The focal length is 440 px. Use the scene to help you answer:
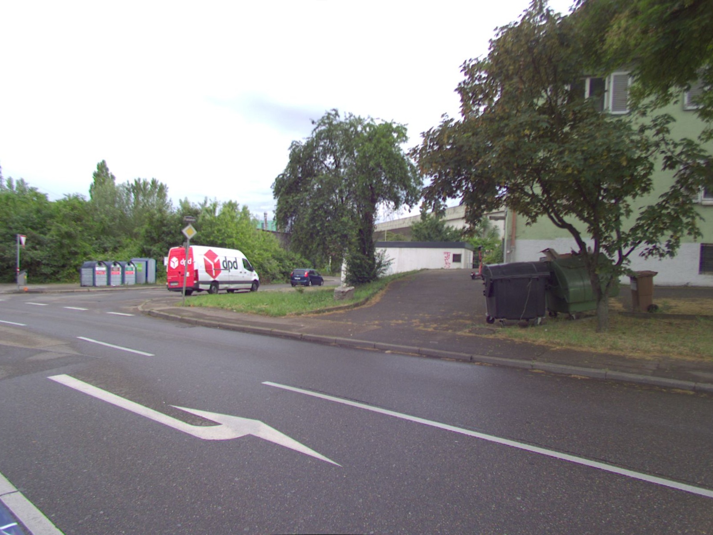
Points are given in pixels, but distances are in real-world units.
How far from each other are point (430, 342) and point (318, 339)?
243 cm

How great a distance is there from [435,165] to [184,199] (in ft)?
137

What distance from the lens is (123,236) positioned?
40956mm

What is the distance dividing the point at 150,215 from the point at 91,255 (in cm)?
557

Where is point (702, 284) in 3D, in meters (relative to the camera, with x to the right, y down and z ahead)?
(10.78, 0.52, 14.73)

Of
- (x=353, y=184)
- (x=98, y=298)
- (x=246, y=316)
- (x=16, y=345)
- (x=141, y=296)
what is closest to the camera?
(x=16, y=345)

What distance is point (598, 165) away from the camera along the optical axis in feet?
28.7

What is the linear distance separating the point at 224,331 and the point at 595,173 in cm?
902

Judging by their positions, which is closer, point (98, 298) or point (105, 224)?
point (98, 298)

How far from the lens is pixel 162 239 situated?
36.3m

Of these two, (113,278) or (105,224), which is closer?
(113,278)

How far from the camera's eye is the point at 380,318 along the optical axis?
12.2 meters

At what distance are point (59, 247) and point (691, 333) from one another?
127ft

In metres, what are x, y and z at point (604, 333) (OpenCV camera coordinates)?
(4.94, 1.28, 9.27)

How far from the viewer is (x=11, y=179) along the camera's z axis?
43.6m

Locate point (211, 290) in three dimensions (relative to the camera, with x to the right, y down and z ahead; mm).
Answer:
(-7724, 1165, 23156)

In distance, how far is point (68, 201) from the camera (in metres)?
40.6

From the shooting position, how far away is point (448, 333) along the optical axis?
392 inches

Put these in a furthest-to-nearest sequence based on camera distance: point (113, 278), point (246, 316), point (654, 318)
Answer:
point (113, 278)
point (246, 316)
point (654, 318)

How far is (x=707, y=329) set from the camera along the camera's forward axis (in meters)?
8.98

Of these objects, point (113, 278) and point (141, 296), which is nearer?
point (141, 296)

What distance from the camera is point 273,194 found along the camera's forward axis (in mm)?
18272

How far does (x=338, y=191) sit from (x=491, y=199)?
7.44 m
